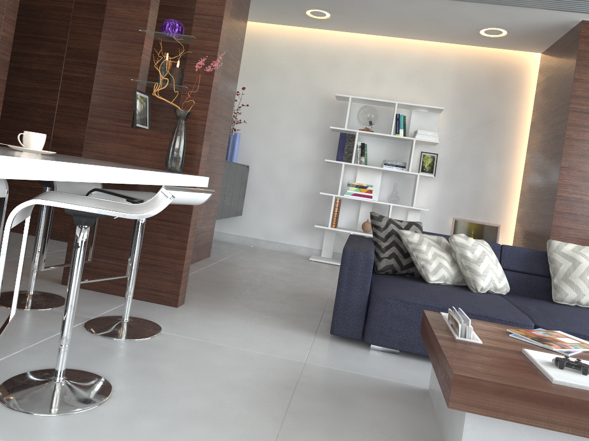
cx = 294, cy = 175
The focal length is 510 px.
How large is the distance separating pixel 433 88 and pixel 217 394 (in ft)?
14.9

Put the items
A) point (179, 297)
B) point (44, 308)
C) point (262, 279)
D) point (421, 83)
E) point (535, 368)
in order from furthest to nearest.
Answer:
1. point (421, 83)
2. point (262, 279)
3. point (179, 297)
4. point (44, 308)
5. point (535, 368)

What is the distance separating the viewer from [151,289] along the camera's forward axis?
2909 mm

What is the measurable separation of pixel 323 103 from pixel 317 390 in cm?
413

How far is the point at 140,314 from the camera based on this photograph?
2655mm

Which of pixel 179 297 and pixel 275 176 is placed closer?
pixel 179 297

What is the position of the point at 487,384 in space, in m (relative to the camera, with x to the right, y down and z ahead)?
(0.54, 0.59, 1.43)

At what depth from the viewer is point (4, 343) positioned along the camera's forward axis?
2.01 metres

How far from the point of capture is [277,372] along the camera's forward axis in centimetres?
215

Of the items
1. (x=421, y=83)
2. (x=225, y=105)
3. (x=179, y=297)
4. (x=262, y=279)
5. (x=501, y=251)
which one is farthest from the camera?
(x=421, y=83)

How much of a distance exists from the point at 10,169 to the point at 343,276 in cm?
180

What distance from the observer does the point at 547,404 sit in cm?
140

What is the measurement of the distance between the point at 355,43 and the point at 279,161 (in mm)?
1588

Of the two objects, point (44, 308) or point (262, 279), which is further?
point (262, 279)

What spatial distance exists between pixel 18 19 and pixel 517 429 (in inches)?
189

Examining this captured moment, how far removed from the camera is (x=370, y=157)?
18.7 feet

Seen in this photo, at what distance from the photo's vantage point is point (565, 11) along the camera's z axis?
4.18 metres

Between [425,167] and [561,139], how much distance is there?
1478 mm

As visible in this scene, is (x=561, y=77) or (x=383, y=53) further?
(x=383, y=53)

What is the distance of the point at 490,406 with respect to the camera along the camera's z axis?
1.42 metres

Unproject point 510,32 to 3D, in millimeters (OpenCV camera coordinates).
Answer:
(2074, -1374, 4879)

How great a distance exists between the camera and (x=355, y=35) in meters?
5.77

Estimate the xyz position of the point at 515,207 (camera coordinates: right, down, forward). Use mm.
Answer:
(2365, 341, 5448)
